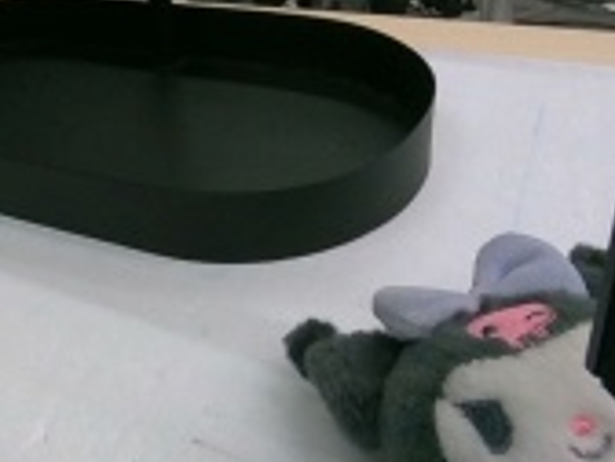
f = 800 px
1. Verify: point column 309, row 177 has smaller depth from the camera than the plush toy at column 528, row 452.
No
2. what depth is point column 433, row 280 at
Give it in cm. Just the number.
27.4
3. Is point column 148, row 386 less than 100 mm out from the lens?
No
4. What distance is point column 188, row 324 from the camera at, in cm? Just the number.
25.6
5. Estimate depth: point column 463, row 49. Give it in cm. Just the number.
41.8
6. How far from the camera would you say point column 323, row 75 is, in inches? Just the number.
15.2
